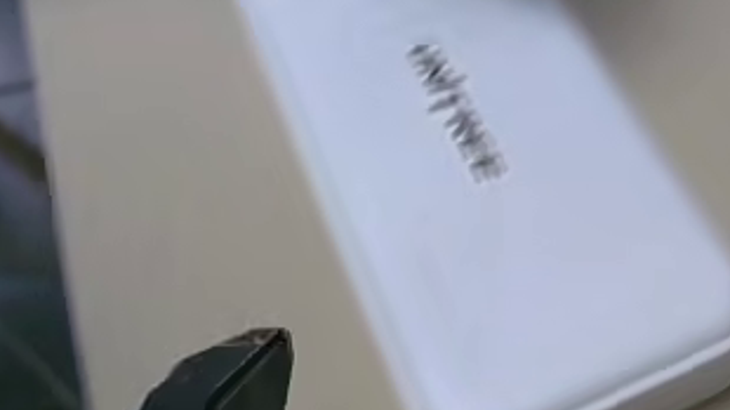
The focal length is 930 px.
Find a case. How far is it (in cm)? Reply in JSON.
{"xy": [505, 215], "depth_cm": 26.0}
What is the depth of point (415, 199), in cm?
26.6
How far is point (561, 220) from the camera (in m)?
0.257
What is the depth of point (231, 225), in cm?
27.6
